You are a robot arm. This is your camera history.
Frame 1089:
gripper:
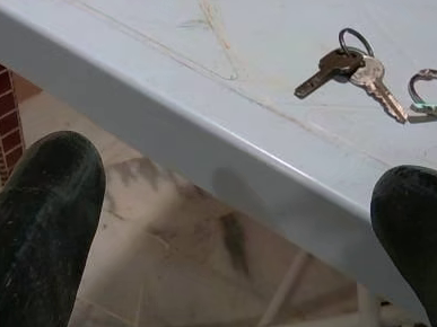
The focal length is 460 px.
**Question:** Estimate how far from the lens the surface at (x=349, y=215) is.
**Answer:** Approximately 17.9 centimeters.

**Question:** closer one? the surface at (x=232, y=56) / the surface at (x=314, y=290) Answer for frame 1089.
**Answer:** The surface at (x=232, y=56).

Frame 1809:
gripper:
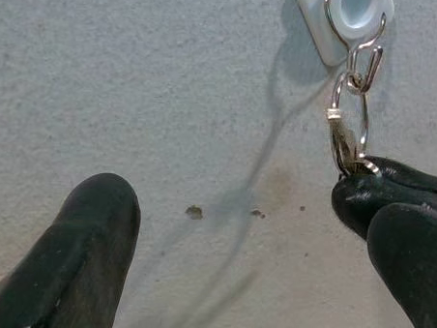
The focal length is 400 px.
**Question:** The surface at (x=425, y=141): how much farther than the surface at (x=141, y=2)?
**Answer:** Approximately 8.5 centimeters.

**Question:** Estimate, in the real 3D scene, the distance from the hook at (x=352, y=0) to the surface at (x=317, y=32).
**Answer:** Approximately 1.9 centimeters.

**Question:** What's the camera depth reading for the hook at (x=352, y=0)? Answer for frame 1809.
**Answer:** Approximately 16.9 centimeters.

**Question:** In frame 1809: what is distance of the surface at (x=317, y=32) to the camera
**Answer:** Approximately 17.2 centimeters.

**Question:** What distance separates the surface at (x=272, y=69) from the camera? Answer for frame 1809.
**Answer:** Approximately 17.4 centimeters.

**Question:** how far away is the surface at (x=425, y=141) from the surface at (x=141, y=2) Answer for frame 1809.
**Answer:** Approximately 17.8 centimeters.

